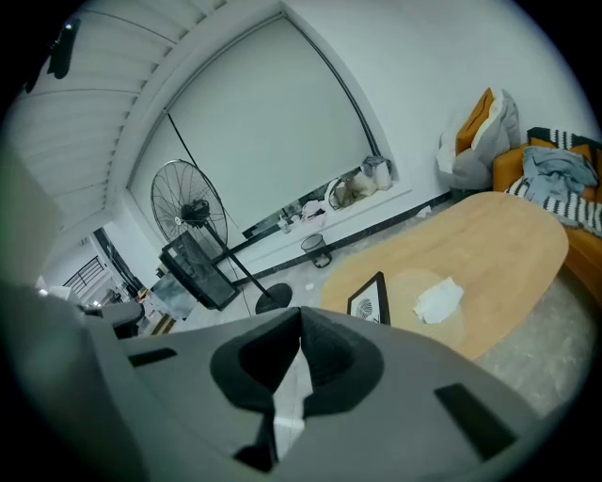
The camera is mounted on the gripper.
Range to the spot at (303, 295)? (in m) A rough figure will do. Just the number. 1.2
dist the spot at (340, 140) to the spot at (274, 298)? (in m) A rough figure will do. Just the number. 1.6
Which is nearest the camera out of the spot at (224, 190) and the spot at (274, 298)? spot at (274, 298)
